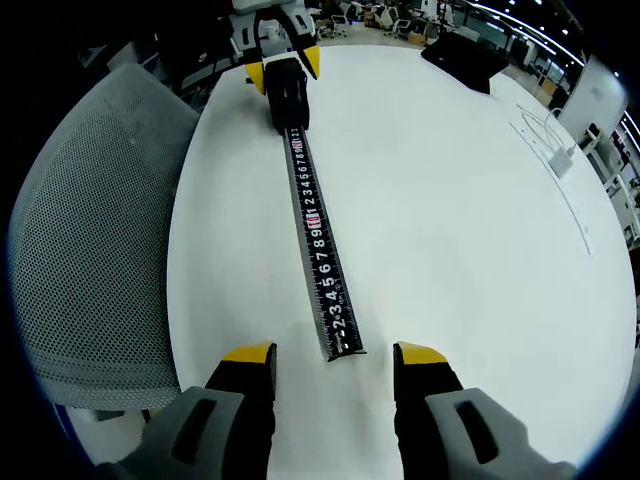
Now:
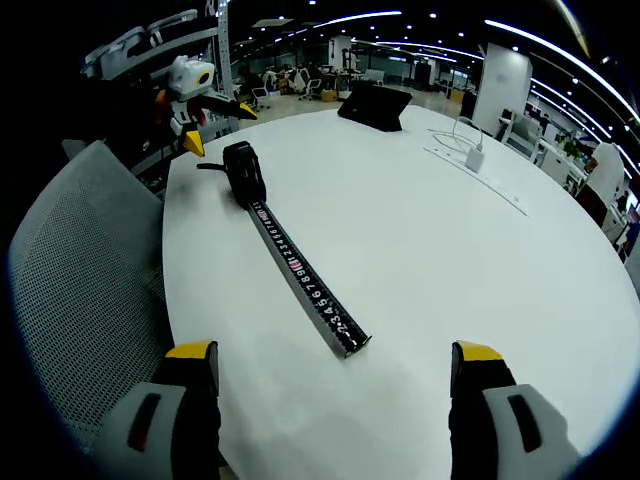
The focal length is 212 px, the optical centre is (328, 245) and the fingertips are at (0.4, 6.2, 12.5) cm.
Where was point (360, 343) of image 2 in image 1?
[351, 350]
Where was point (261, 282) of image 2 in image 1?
[269, 230]
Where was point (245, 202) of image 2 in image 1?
[281, 126]
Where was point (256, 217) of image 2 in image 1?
[288, 147]
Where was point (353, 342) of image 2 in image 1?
[344, 346]
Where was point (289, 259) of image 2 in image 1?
[308, 211]
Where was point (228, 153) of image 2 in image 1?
[271, 69]
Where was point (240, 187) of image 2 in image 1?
[280, 108]
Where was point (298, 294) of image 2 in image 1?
[304, 260]
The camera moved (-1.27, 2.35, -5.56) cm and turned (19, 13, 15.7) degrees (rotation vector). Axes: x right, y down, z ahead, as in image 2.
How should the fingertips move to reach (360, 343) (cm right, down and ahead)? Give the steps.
In image 1: (351, 350)
Lens distortion: small
Without the rotation = (351, 350) rotated by (-19, -13, -15.7) degrees = (348, 449)
Parallax in y = 449 - 343 = 106 px
Pixels from centre = 449 - 245 = 204 px
Depth = (focal length * move down - pixels from centre * move ahead) / parallax = (212 * 2.35 - 204 * (-5.56)) / 106 = (498.2 - (-1134.24)) / 106 = 1632.44 / 106 = 15.4 cm
Right of the camera ≈ 2.5 cm
Down from the camera ≈ 7.8 cm
From the fingertips = (right, down, depth) - fingertips = (2.5, 7.8, 15.4) - (0.4, 6.2, 12.5) = (2.1, 1.6, 2.9) cm
Between the fingers? no
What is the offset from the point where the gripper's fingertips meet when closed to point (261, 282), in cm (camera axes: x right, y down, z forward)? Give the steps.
In image 1: (269, 230)
Lens distortion: small
Without the rotation = (269, 230) rotated by (-19, -13, -15.7) degrees = (217, 330)
Parallax in y = 330 - 282 = 48 px
Pixels from centre = 330 - 245 = 85 px
Depth = (focal length * move down - pixels from centre * move ahead) / parallax = (212 * 2.35 - 85 * (-5.56)) / 48 = (498.2 - (-472.6)) / 48 = 970.8 / 48 = 20.2 cm
Right of the camera ≈ -6.6 cm
Down from the camera ≈ 3.7 cm
From the fingertips = (right, down, depth) - fingertips = (-6.6, 3.7, 20.2) - (0.4, 6.2, 12.5) = (-7.0, -2.5, 7.7) cm
Between the fingers? no
